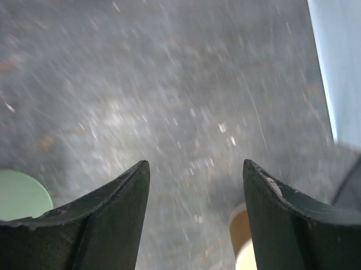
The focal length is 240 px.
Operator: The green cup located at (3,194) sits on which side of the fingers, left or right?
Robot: left
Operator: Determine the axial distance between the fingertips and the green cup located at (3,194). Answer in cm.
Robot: 4.3
